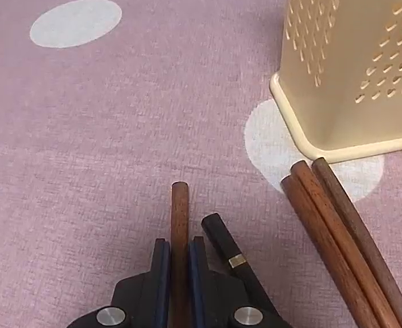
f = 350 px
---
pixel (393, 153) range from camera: 16.1 cm
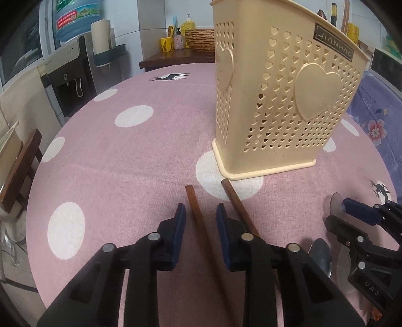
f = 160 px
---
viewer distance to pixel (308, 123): 10.6 cm
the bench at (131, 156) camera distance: 17.3 cm
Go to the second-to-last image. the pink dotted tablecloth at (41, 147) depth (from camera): 16.2 cm
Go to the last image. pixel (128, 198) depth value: 13.7 cm
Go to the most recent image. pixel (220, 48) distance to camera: 8.8 cm
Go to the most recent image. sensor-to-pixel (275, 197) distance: 13.7 cm
